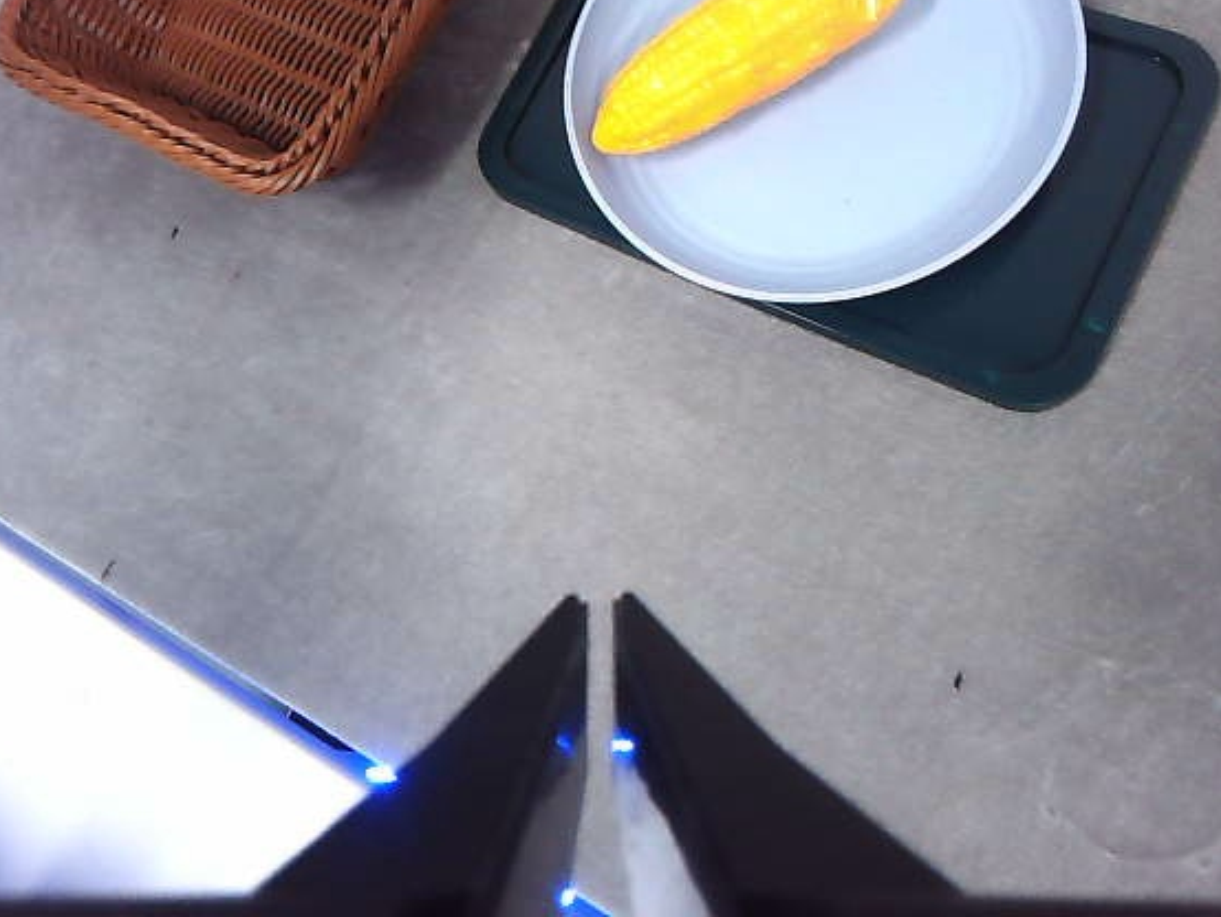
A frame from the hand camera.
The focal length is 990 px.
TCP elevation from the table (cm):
25.6
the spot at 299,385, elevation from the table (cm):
0.0
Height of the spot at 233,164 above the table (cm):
5.9
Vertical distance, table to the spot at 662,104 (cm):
4.0
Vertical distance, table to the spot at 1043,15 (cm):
1.9
